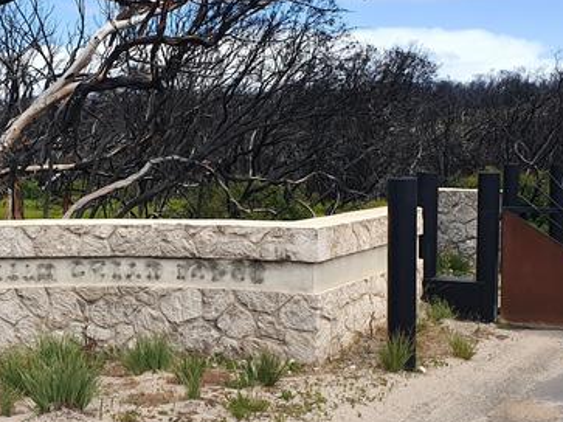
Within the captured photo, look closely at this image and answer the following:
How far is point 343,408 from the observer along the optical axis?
668 cm

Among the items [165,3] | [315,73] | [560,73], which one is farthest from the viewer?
[560,73]

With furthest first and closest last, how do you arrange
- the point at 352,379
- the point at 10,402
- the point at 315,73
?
the point at 315,73 → the point at 352,379 → the point at 10,402

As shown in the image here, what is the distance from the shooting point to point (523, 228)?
999 centimetres

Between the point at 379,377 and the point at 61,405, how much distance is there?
2.57m

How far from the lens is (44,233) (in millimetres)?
7852

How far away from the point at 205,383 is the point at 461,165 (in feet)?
64.5

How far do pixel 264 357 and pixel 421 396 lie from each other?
1173 millimetres

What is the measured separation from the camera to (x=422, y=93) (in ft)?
99.0

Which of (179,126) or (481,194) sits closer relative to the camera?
(481,194)

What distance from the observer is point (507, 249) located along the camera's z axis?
395 inches

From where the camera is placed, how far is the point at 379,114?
21.7 metres

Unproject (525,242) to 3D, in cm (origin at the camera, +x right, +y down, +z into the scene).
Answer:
(246, 32, 1000)

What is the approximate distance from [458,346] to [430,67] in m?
25.1

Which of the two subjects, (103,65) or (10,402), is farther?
(103,65)

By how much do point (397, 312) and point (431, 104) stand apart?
72.8 ft

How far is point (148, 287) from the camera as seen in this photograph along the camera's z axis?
26.0ft

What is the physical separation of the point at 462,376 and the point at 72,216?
720 centimetres

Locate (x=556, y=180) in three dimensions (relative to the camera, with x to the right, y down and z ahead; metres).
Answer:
(3.24, -0.36, 11.73)

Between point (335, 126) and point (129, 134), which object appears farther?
point (335, 126)

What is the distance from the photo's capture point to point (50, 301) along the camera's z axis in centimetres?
790

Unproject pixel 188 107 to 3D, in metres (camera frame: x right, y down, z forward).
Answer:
(-1.61, -1.79, 16.81)

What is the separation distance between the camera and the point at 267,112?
61.2 feet
